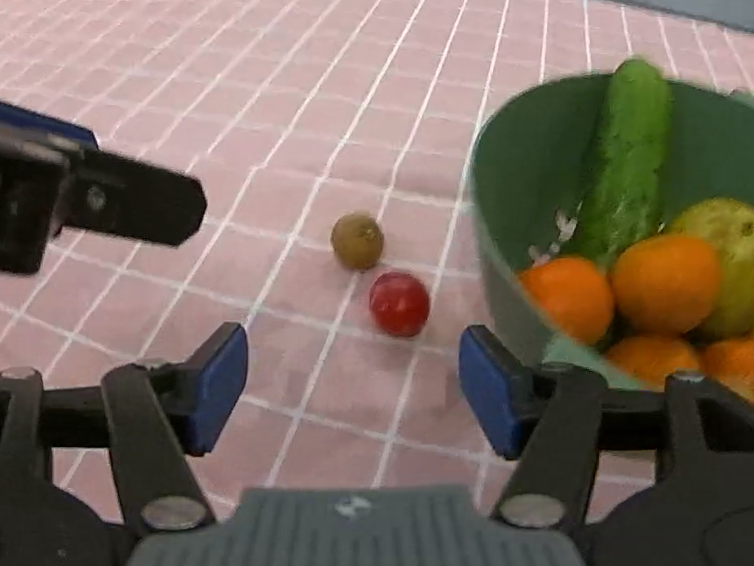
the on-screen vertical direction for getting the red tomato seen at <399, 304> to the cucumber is up
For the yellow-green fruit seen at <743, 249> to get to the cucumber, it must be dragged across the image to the left.
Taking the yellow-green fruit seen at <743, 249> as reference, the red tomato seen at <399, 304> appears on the left side in the photo.
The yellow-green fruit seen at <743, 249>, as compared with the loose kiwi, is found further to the right in the image.
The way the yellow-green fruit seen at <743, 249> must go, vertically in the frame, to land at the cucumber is up.
